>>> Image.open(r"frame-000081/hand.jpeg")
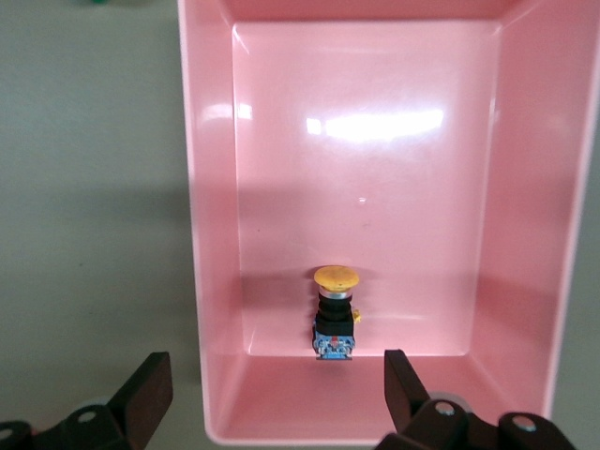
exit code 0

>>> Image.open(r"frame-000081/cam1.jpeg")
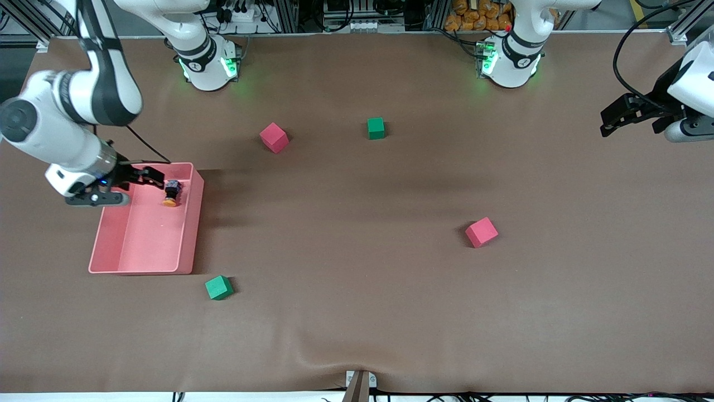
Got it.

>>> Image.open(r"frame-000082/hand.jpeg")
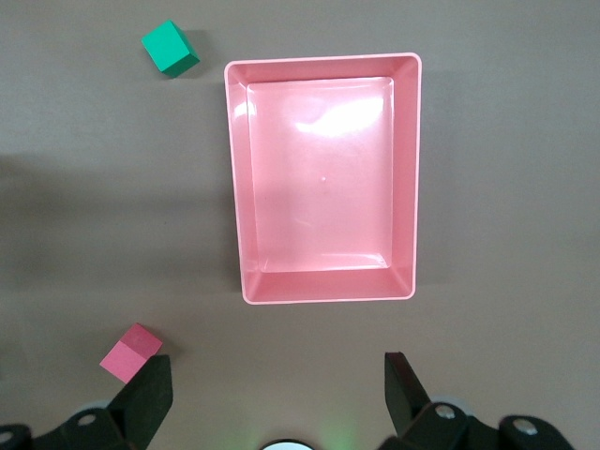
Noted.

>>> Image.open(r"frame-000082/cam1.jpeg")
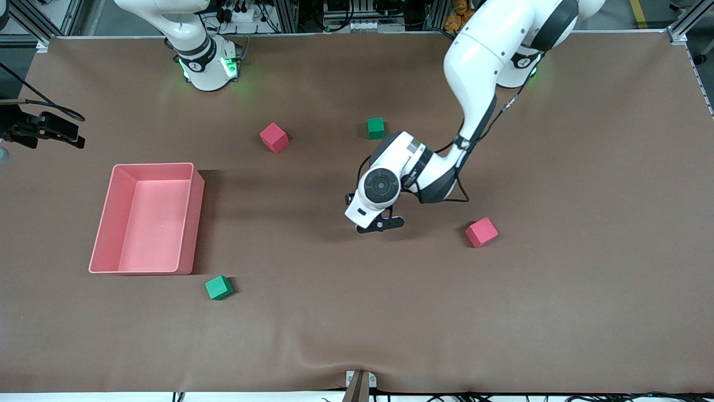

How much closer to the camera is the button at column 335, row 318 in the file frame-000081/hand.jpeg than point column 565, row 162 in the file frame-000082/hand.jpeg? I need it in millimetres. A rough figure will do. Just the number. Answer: 242
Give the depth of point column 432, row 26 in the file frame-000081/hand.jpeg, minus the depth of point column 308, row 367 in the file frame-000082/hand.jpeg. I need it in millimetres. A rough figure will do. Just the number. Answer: -357
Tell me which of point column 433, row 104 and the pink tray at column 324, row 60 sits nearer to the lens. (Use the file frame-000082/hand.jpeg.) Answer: pink tray at column 324, row 60
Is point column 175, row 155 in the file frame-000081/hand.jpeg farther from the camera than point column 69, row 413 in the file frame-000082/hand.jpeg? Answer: no
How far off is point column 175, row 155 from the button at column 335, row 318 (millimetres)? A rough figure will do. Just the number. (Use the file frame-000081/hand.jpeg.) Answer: 198
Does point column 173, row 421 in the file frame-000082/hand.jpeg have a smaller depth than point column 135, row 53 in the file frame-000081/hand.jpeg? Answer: no
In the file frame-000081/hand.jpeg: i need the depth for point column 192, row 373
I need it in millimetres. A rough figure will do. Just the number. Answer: 357
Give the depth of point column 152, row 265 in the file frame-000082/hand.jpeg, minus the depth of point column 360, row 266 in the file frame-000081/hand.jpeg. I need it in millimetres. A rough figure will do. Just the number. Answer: 273
